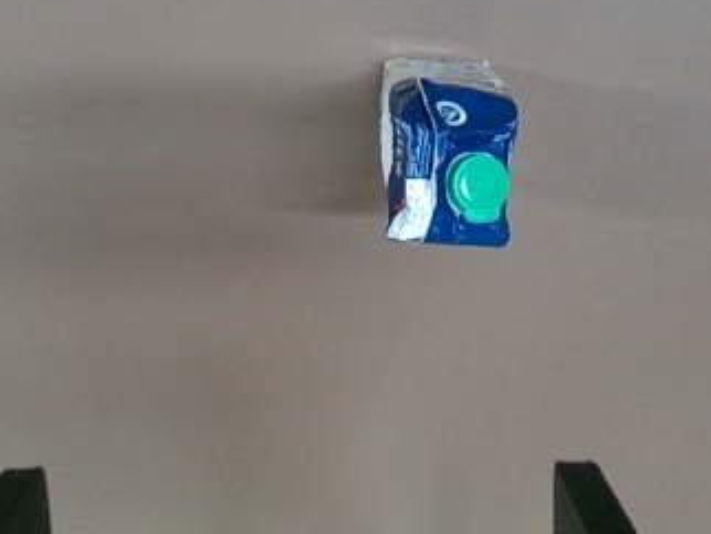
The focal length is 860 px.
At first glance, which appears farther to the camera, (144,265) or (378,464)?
(378,464)

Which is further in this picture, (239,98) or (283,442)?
(283,442)

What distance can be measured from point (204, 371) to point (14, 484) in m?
0.557

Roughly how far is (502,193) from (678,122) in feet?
0.827

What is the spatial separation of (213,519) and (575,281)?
364mm

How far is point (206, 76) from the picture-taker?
24.30 inches

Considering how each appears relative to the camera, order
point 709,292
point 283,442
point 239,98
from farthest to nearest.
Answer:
1. point 283,442
2. point 709,292
3. point 239,98

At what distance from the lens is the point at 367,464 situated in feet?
2.389

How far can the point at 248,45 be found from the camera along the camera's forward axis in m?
0.608

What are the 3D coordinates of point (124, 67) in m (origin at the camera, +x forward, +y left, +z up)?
(0.617, 0.170, 0.147)

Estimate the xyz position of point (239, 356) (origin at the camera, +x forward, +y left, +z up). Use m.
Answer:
(0.697, 0.092, -0.070)

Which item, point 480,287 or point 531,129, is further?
point 480,287

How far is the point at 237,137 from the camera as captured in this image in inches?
24.93

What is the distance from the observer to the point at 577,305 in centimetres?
67.2

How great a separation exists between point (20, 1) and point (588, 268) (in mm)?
468

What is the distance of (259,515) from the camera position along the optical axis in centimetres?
74.9

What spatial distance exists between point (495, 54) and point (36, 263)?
1.275 ft

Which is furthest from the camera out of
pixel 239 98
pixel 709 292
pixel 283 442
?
pixel 283 442

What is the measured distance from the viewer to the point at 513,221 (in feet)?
2.131

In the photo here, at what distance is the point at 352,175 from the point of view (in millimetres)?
641

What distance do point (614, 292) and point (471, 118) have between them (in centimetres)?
28.2

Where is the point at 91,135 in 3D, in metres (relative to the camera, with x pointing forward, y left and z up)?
(0.636, 0.198, 0.099)

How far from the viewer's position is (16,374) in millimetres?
709
